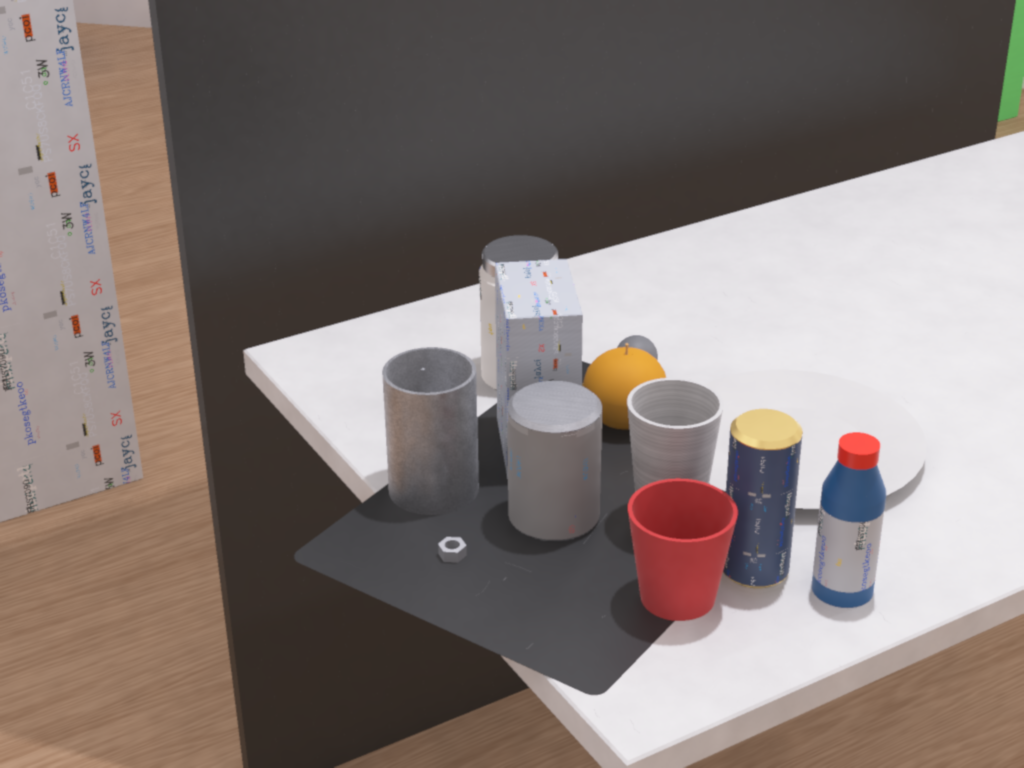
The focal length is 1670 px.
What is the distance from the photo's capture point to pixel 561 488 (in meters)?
1.296

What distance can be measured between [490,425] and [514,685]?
786 mm

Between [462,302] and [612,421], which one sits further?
[462,302]

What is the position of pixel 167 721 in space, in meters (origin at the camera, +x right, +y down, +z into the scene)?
(-0.443, 0.434, 2.144)

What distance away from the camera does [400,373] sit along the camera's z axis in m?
1.362

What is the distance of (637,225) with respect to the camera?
1.931 meters

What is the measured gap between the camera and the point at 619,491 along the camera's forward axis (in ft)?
4.548

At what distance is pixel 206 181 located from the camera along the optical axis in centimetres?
161.8

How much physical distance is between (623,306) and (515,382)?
33.9cm

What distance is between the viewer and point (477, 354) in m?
1.584

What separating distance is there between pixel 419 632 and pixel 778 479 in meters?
0.911

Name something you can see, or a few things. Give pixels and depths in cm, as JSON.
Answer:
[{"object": "mug", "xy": [431, 430], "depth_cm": 131.7}, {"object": "bottle", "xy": [850, 524], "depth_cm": 121.3}]

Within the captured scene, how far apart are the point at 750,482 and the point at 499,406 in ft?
0.975

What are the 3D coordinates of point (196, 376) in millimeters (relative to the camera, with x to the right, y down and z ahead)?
(-327, -8, 1728)

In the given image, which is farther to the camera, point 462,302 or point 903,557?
point 462,302

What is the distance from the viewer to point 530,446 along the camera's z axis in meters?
1.282

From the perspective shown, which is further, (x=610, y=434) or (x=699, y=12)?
(x=699, y=12)

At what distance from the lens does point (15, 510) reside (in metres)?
2.523
